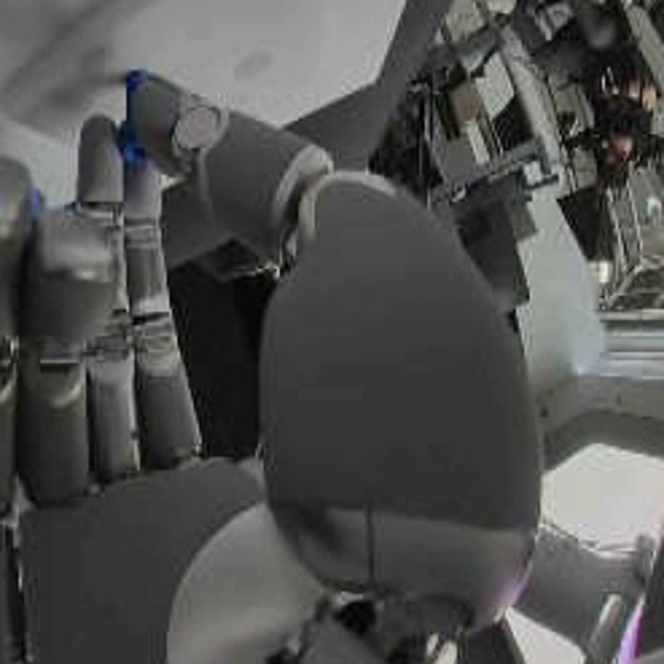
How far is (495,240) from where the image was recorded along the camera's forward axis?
1.32m

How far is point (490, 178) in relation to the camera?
127.7 centimetres

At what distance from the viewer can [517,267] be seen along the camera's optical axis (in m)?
1.31

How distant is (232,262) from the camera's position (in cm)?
141.3

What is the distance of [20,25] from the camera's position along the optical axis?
0.06 meters

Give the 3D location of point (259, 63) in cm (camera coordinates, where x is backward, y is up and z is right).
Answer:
(-13.8, 9.4, -2.7)

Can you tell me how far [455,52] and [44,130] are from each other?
1.38m

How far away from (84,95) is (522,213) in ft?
5.14

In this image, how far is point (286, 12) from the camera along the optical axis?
0.367 feet

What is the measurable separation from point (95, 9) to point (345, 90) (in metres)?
0.18

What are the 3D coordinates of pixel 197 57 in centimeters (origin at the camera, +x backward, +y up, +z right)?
(-10.9, 8.1, -4.5)

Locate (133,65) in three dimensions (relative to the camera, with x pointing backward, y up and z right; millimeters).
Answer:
(-93, 72, -63)

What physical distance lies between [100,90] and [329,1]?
96mm

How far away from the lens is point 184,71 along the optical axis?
4.44 inches

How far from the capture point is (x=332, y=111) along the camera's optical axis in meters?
0.25

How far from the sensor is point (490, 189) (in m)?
1.33

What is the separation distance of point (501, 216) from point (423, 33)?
1.28 metres
